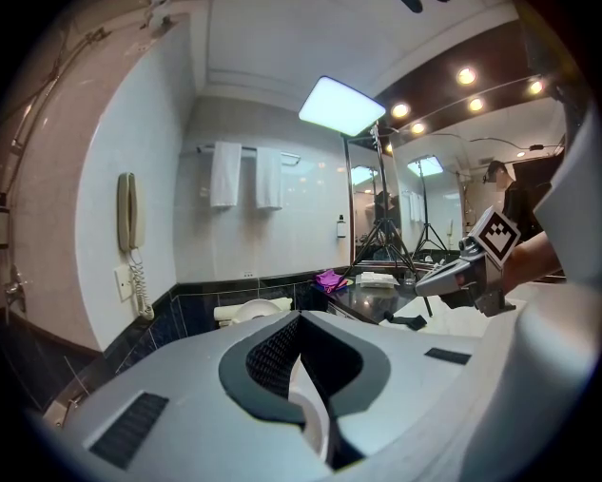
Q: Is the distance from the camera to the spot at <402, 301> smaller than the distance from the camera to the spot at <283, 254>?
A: yes
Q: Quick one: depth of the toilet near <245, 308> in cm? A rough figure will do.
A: about 60cm
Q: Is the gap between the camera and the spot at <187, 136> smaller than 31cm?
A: no
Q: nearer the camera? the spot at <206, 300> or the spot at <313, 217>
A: the spot at <206, 300>
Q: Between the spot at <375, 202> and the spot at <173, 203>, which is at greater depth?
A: the spot at <375, 202>
